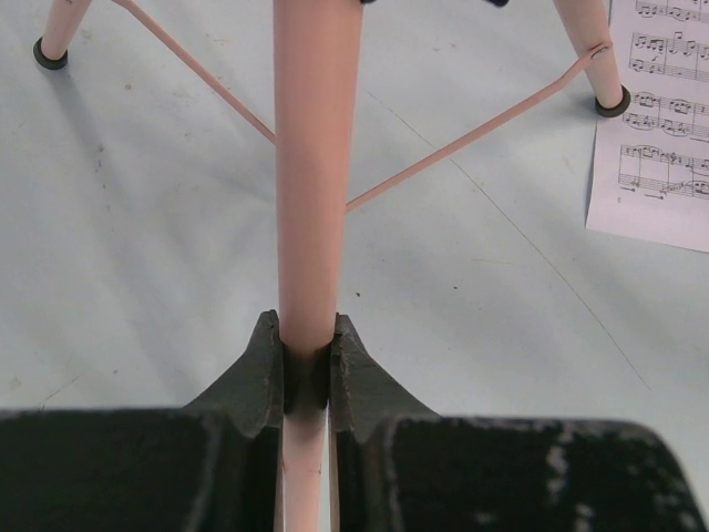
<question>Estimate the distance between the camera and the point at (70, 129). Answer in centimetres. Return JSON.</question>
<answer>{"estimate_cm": 30.4}</answer>
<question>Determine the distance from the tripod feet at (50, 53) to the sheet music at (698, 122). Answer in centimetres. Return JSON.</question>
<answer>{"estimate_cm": 43.7}</answer>
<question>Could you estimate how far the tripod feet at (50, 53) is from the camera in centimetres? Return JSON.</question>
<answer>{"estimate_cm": 29.6}</answer>
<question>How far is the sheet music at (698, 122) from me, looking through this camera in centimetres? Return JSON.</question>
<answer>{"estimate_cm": 34.0}</answer>
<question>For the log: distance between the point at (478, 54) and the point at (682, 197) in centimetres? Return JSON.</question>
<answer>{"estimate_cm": 16.5}</answer>
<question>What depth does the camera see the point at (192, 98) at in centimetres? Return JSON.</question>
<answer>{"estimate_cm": 31.5}</answer>
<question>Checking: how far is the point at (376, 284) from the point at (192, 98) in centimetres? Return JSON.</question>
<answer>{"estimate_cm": 17.6}</answer>
